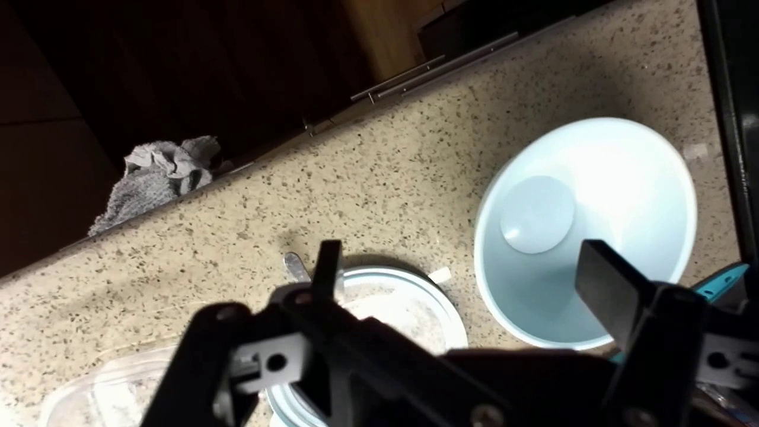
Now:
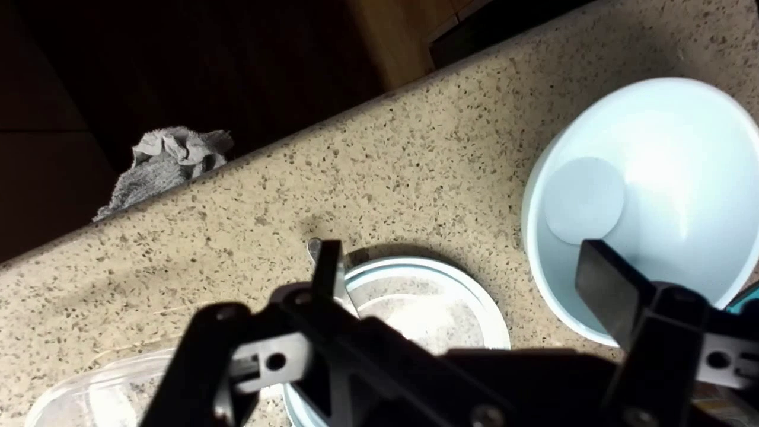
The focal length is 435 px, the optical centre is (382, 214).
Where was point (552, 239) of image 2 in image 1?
[506, 248]
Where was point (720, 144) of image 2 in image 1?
[653, 170]
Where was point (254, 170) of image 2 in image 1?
[235, 190]
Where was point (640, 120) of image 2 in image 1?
[584, 146]
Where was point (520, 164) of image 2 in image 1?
[478, 182]
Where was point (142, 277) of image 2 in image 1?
[137, 286]
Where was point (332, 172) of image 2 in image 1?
[306, 192]
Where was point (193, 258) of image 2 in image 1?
[182, 269]
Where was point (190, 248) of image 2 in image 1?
[179, 260]
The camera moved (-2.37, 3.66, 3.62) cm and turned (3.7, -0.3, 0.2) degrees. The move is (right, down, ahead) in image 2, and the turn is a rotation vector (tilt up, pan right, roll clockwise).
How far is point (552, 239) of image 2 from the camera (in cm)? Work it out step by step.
Same point in image 1: (506, 248)
Lens distortion: small
With the camera's turn undone = (506, 248) rotated by (-3.7, 0.3, -0.2) degrees = (510, 276)
Disparity in x = 510 - 552 = -42 px
Pixels from centre = 510 - 382 = 128 px
Depth = (focal length * move right - pixels from centre * move ahead) / disparity = (435 * (-2.37) - 128 * 3.62) / (-42) = (-1030.95 - 463.36) / (-42) = -1494.31 / (-42) = 35.6 cm
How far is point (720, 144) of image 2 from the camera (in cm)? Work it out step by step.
Same point in image 1: (653, 170)
Lens distortion: small
With the camera's turn undone = (653, 170) rotated by (-3.7, 0.3, -0.2) degrees = (655, 197)
Disparity in x = 655 - 720 = -65 px
Pixels from centre = 655 - 382 = 273 px
Depth = (focal length * move right - pixels from centre * move ahead) / disparity = (435 * (-2.37) - 273 * 3.62) / (-65) = (-1030.95 - 988.26) / (-65) = -2019.21 / (-65) = 31.1 cm
